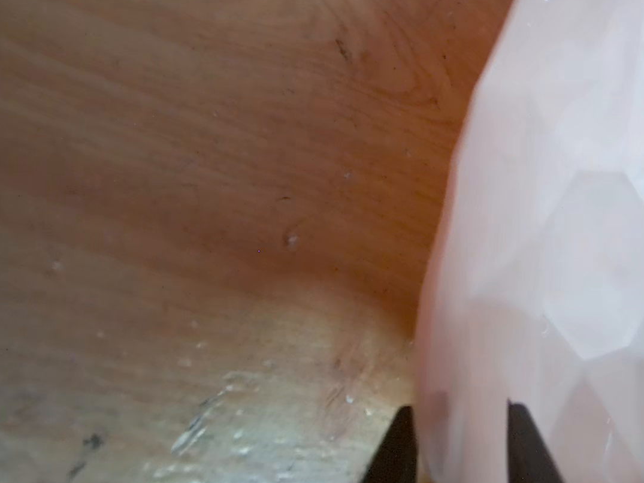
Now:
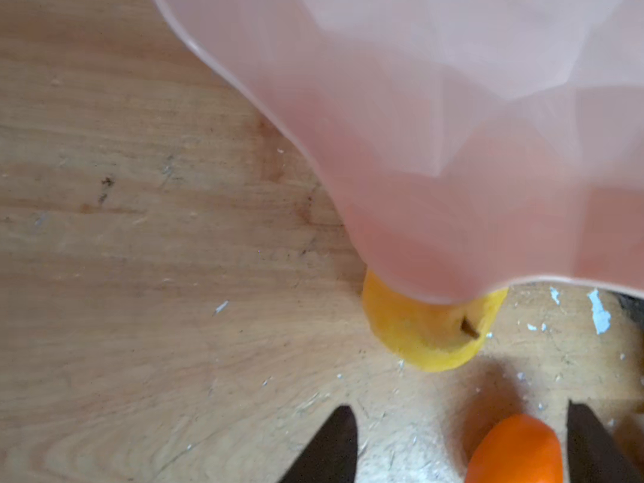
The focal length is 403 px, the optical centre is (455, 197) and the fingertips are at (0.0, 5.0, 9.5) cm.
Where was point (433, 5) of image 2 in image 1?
[545, 245]
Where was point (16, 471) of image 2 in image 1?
out of view
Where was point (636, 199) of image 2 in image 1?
out of view
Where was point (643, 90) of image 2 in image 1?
out of view
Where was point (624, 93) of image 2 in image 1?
out of view
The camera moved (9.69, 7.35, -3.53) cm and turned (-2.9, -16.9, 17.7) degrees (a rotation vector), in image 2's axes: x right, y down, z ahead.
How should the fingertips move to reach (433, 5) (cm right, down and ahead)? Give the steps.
Same point in image 1: (545, 245)
Lens distortion: small
Corrected for the turn = (545, 245) rotated by (2.9, 16.9, -17.7) degrees = (689, 176)
Parallax in x = 689 - 433 = 256 px
Pixels from centre = 689 - 455 = 234 px
Depth = (focal length · move right - pixels from centre · move ahead) / parallax = (403 · 9.69 - 234 · (-3.53)) / 256 = (3905.07 - (-826.02)) / 256 = 4731.09 / 256 = 18.5 cm
Right of the camera ≈ -1.0 cm
Down from the camera ≈ -8.3 cm
From the fingertips = (right, down, depth) - fingertips = (-1.0, -8.3, 18.5) - (0.0, 5.0, 9.5) = (-1.0, -13.3, 9.0) cm
Between the fingers? no
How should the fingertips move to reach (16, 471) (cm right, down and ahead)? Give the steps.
Same point in image 1: out of view, so can't triangulate
Depth ≈ 13.7 cm
Right of the camera ≈ -15.0 cm
Down from the camera ≈ 8.7 cm
From the fingertips = (right, down, depth) - fingertips = (-15.0, 8.7, 13.7) - (0.0, 5.0, 9.5) = (-15.0, 3.7, 4.2) cm
Between the fingers? no
